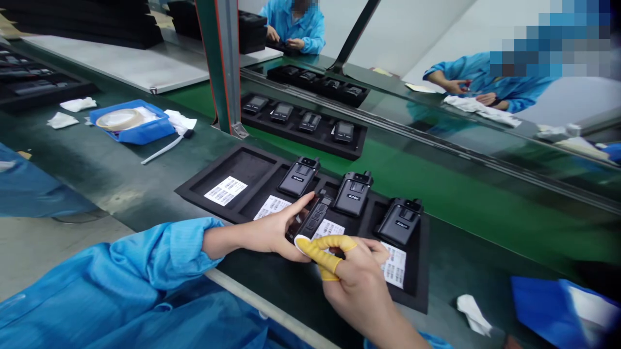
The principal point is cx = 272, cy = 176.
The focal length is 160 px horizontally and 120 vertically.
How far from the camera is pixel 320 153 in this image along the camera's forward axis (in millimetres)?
465

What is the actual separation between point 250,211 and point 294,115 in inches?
18.57

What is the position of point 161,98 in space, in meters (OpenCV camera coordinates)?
(-0.372, -0.348, 0.523)

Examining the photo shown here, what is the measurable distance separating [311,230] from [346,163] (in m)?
0.349

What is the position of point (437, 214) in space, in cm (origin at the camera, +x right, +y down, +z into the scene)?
(79.1, 23.8, 74.8)

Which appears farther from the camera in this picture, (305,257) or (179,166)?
(179,166)

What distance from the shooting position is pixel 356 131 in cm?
53.8

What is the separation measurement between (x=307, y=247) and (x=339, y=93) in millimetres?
876

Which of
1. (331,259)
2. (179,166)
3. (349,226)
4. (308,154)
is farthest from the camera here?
(308,154)

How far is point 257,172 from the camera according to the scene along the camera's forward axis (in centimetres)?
37.3

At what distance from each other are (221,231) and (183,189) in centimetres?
15.1

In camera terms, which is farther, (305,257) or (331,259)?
(305,257)

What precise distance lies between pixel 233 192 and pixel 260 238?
0.523 ft

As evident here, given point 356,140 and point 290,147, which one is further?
point 356,140

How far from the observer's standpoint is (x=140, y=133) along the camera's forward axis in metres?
0.363

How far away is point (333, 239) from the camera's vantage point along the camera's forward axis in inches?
7.58

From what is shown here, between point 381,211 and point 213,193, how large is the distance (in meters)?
0.365

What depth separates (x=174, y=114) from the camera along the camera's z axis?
46.0cm

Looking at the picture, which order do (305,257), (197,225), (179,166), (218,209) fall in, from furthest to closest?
(179,166)
(218,209)
(197,225)
(305,257)

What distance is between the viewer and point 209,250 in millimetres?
218

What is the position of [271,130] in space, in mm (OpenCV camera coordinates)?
(-5, -189, 482)

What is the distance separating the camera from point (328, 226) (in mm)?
319

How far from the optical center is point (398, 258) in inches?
11.80
